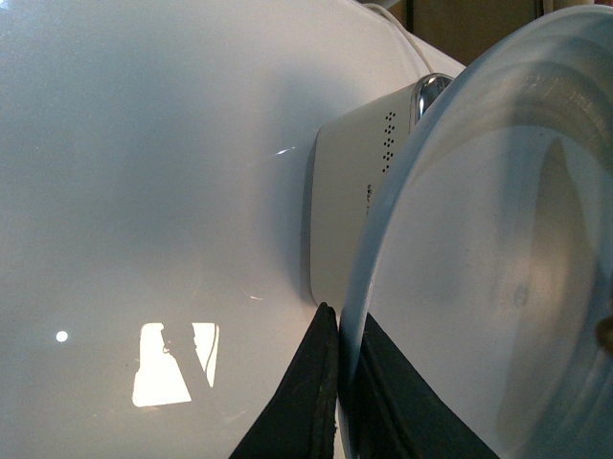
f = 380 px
How far away does the point at (156, 202) sit from the point where this was shot? Answer in centimetres. Tell me briefly. Answer: The range from the camera to the point at (156, 202) is 38.0 centimetres.
Please tell me the depth of the point at (397, 384) as seen from the camera. Answer in centimetres. Tell me briefly. Answer: The point at (397, 384) has a depth from the camera of 7.1 centimetres.
Could you estimate how far the point at (217, 258) is from the camera? Answer in centimetres. Tell me briefly. Answer: The range from the camera to the point at (217, 258) is 40.8 centimetres.
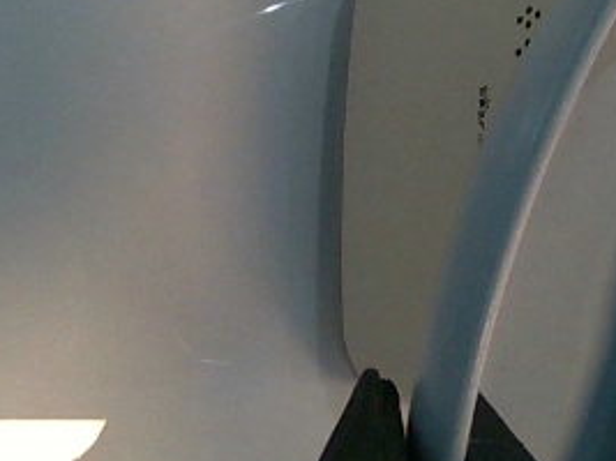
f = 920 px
How far away does the point at (289, 153) sit from the point where this was shot? Answer in centimetres. Tell me briefly. Answer: The range from the camera to the point at (289, 153) is 46.1 centimetres.
Please tell me the depth of the point at (326, 326) as seen from the camera. Answer in centimetres. Tell me briefly. Answer: The point at (326, 326) has a depth from the camera of 46.5 centimetres.
Could you estimate how far the point at (234, 446) is from the camera? Answer in centimetres. Tell me briefly. Answer: The range from the camera to the point at (234, 446) is 43.4 centimetres.
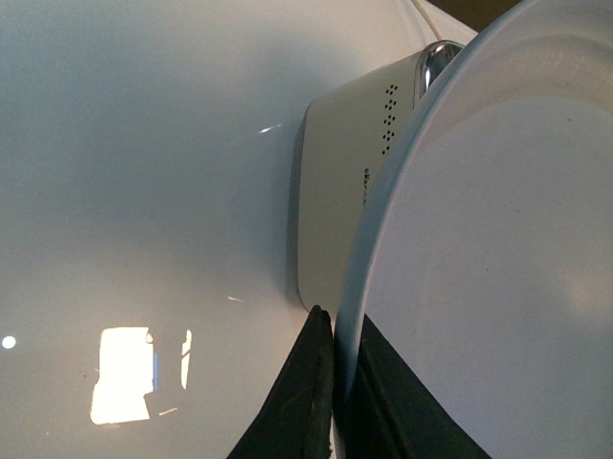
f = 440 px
How far away does the point at (583, 132) sit from the point where this was shot? Answer in centimetres. Tell me briefly. Answer: The range from the camera to the point at (583, 132) is 15.4 centimetres.
Please tell me the depth of the point at (6, 154) as seen from the camera. Answer in centimetres. Tell me briefly. Answer: The point at (6, 154) has a depth from the camera of 32.8 centimetres.
Could you estimate how far the point at (106, 169) is from the camera? Answer in centimetres. Tell me briefly. Answer: The range from the camera to the point at (106, 169) is 37.1 centimetres.
